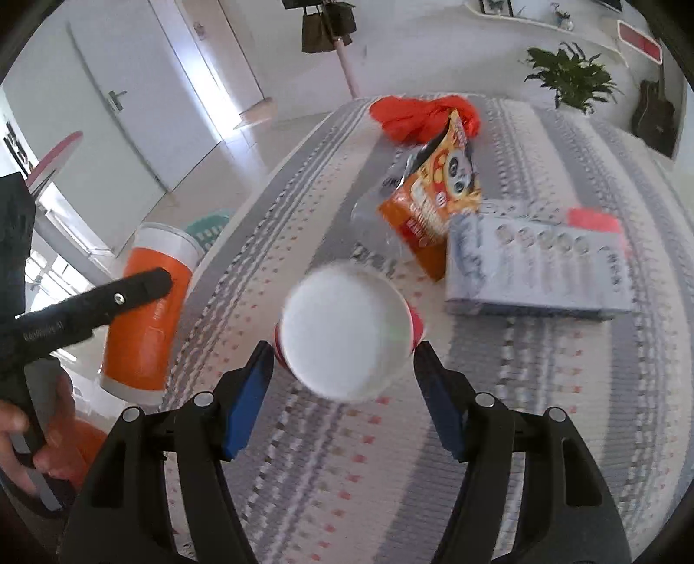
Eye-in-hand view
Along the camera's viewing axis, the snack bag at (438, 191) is 16.9 centimetres out.
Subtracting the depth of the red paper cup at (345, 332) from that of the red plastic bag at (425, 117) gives 16.2 centimetres.
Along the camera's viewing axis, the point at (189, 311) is 23.6 centimetres out.
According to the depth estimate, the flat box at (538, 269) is 12.6 centimetres from the camera.
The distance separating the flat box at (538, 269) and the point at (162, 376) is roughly 24.5 centimetres.
